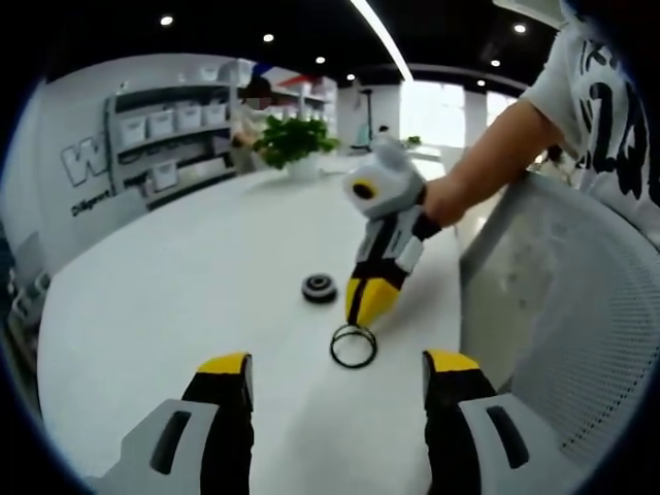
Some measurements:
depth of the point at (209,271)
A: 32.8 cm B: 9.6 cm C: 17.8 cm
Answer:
A: 32.8 cm
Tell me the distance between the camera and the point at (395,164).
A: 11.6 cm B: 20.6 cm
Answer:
B: 20.6 cm
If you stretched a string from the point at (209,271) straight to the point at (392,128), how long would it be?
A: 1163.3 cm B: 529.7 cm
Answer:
B: 529.7 cm
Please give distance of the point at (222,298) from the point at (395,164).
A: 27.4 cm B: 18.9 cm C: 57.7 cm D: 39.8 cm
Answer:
A: 27.4 cm
